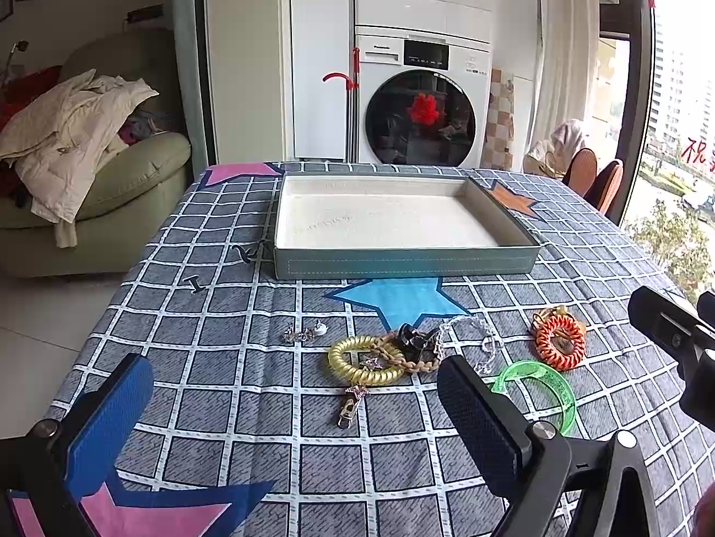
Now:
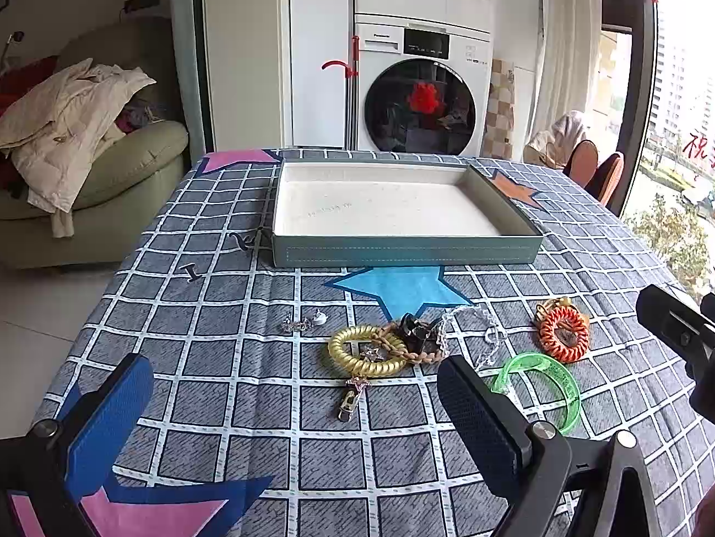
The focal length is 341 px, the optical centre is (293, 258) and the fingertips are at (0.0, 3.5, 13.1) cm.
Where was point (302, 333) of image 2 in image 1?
[303, 344]
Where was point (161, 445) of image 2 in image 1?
[166, 451]
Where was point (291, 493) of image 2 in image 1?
[292, 497]
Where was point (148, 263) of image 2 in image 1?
[152, 275]
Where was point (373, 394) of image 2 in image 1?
[372, 402]
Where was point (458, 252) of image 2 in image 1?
[456, 263]
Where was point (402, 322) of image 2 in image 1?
[400, 332]
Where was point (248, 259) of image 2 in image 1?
[250, 271]
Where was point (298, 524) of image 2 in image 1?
[299, 526]
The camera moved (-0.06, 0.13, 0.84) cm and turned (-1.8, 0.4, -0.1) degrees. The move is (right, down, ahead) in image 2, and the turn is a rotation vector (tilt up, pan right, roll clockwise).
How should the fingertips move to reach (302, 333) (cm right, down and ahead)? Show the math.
In image 1: (303, 344)
Lens distortion: small
With the camera's turn undone = (303, 344) rotated by (1.8, -0.4, 0.1) degrees = (300, 333)
Shift in x = 300 - 302 = -2 px, too small to triangulate
Depth by eye ~ 25.6 cm
Right of the camera ~ 0.7 cm
Down from the camera ~ 5.8 cm
Offset = (right, down, depth) - fingertips = (0.7, 5.8, 25.6) - (0.0, 3.5, 13.1) = (0.7, 2.3, 12.5) cm
Is that point where the fingertips would close? no
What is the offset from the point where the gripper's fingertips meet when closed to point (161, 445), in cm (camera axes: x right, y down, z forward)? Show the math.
In image 1: (166, 451)
Lens distortion: too large to triangulate
Depth by eye ~ 17.9 cm
Right of the camera ~ -8.3 cm
Down from the camera ~ 11.7 cm
Offset = (right, down, depth) - fingertips = (-8.3, 11.7, 17.9) - (0.0, 3.5, 13.1) = (-8.3, 8.2, 4.8) cm
Is that point where the fingertips would close? no
